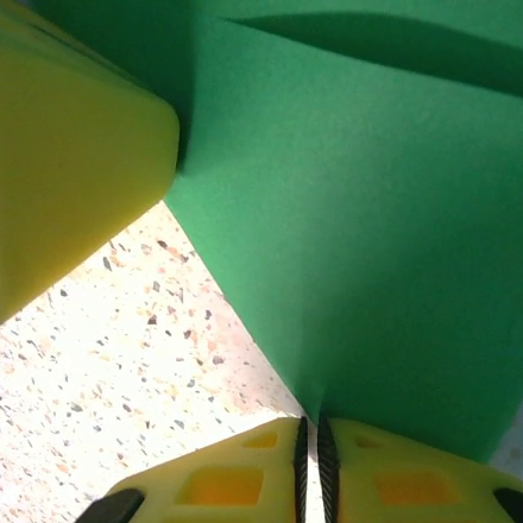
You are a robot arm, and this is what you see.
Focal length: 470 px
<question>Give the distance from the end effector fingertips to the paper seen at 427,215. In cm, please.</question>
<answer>5.2 cm</answer>
